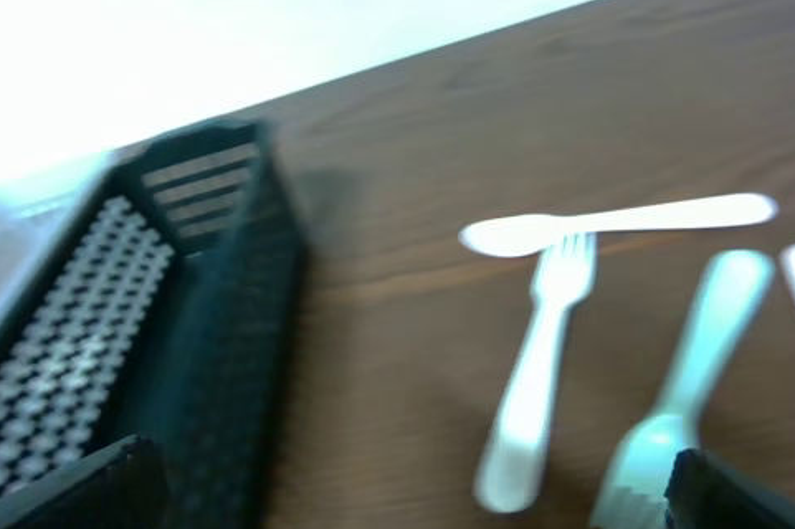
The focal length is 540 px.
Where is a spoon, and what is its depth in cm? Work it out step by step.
Location: (511, 235)
Edge pixels: (464, 243), (773, 200)
Size in the image = sqrt((773 - 464)^2 + (243 - 200)^2) = 312 px
Physical size ≈ 17.2 cm
Distance = focal length * physical size / size in the image = 540 * 17.2 / 312 = 29.8 cm
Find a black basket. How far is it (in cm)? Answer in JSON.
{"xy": [138, 347], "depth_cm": 34.1}
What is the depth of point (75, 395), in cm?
29.0
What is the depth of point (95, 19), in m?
0.516
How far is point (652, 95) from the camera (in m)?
0.388
